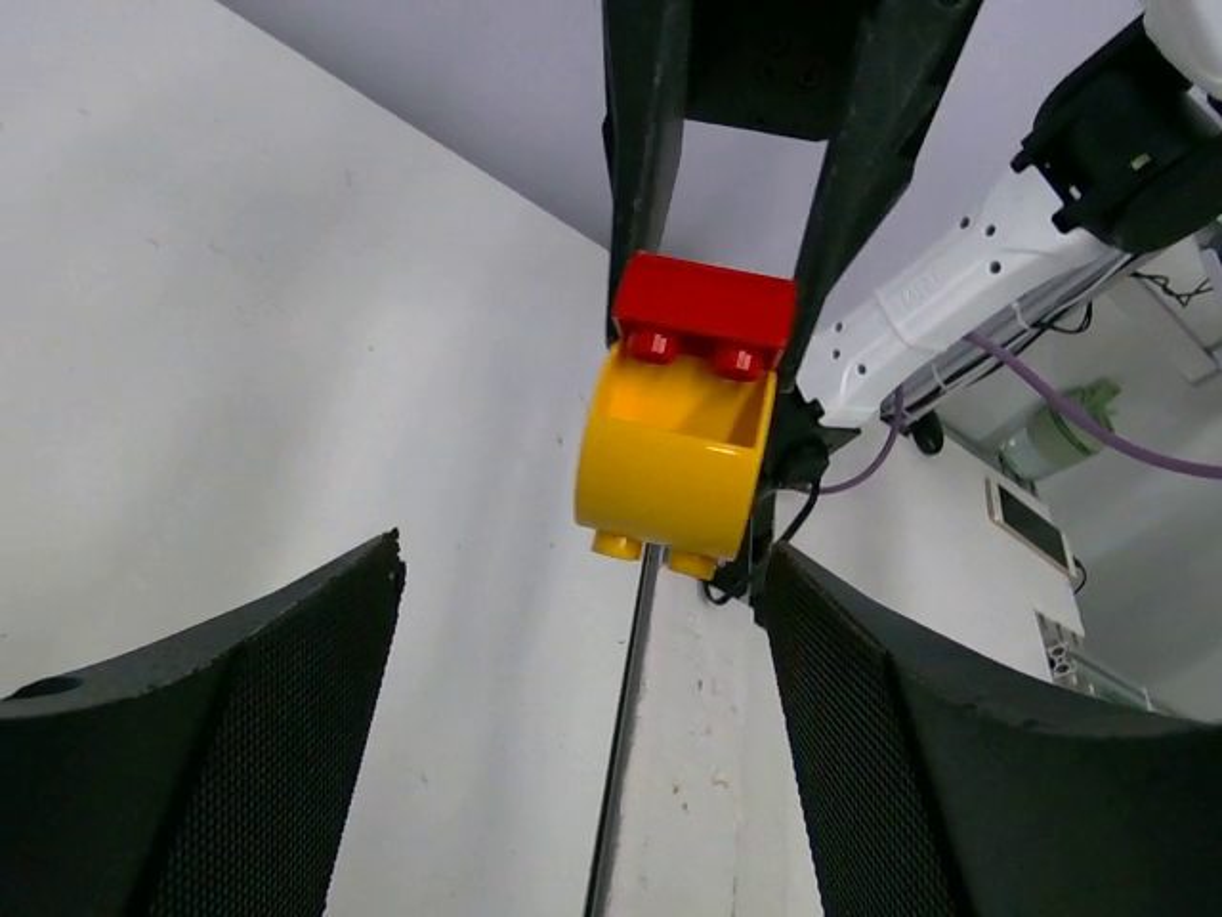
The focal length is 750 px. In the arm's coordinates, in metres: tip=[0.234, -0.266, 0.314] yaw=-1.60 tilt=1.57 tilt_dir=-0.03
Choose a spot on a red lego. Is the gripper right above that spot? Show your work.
Red lego: at (676, 306)
Where the gripper would land: (578, 551)
Gap right in the picture ≈ -0.004 m
Gap up in the picture ≈ 0.027 m
Picture right, in the arm's axes = (cos(yaw), sin(yaw)) = (cos(-1.60), sin(-1.60)) = (-0.029, -1.000)
Picture up, in the arm's axes = (-sin(yaw), cos(yaw)) = (1.000, -0.029)
Move = gap right * picture right + gap up * picture up = -0.004 * (-0.029, -1.000) + 0.027 * (1.000, -0.029) = (0.027, 0.003) m
Target = tip + move = (0.234, -0.266) + (0.027, 0.003) = (0.261, -0.263) m
Distance to move = sqrt(0.027^2 + 0.003^2) = 0.027 m
Lined up (within 0.02 m)? 0.027 >= 0.02, so no
